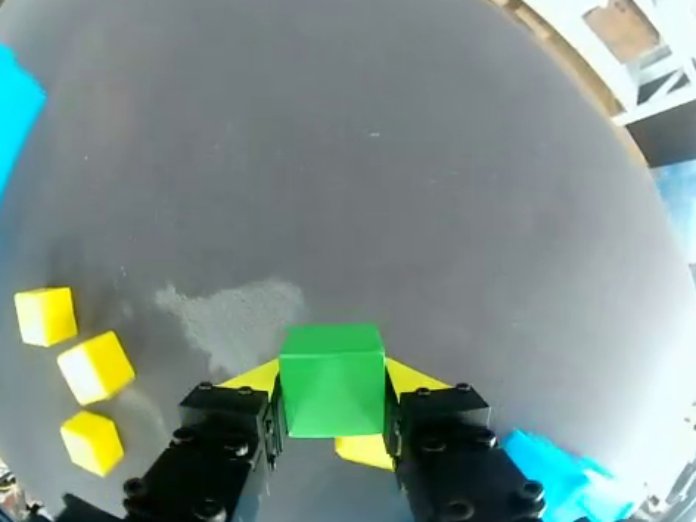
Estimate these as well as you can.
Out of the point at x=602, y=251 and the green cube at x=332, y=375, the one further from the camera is the point at x=602, y=251.
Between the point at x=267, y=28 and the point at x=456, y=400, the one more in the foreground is the point at x=456, y=400.
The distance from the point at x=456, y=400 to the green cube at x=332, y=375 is thirty-eight millimetres.
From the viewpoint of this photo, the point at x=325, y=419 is ninety-two millimetres away.
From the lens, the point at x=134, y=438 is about one hundred forty-two millimetres away.
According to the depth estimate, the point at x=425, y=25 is one hundred thirty-one millimetres from the camera.
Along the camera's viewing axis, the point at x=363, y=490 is one hundred forty-nine millimetres out.
